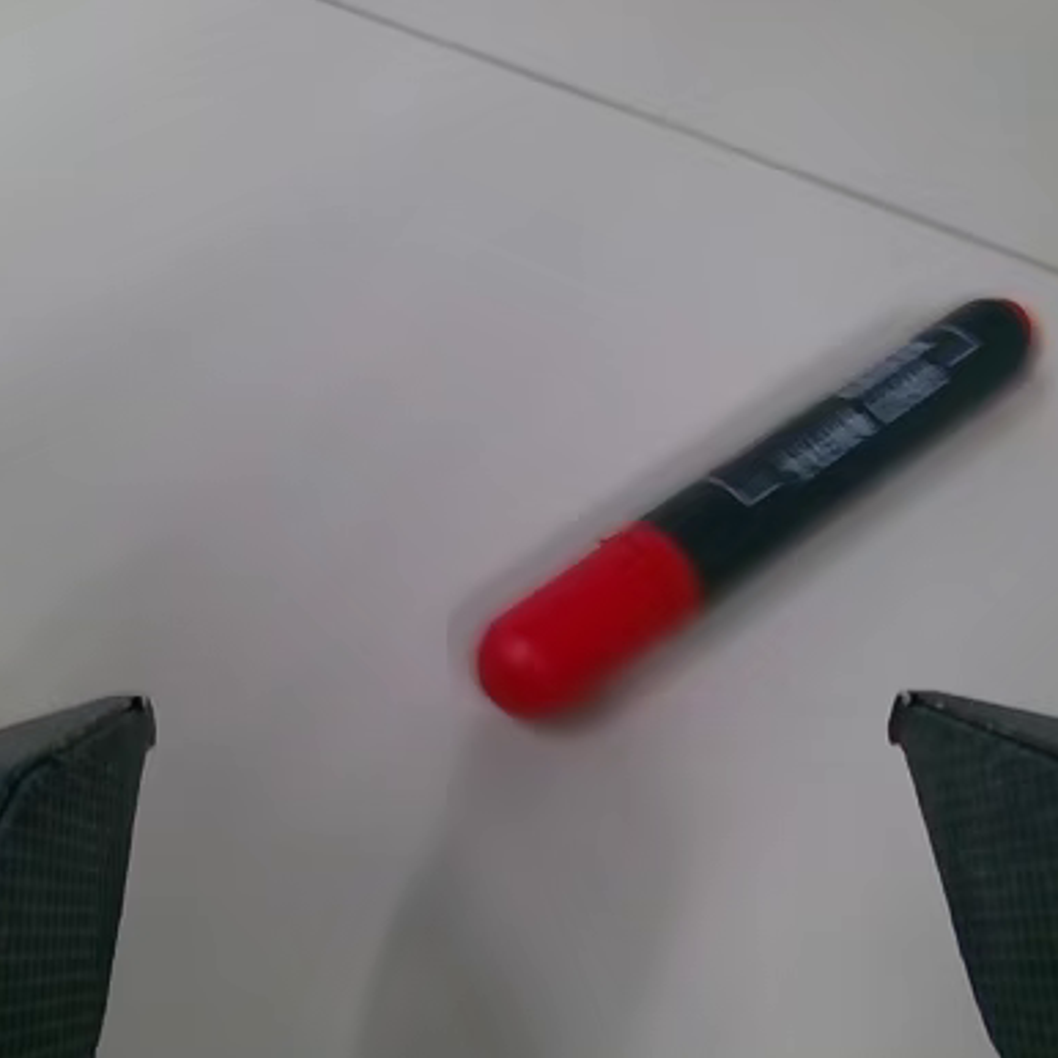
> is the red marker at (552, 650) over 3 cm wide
no
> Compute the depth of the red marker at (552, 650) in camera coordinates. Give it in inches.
It's 6.0 in away.
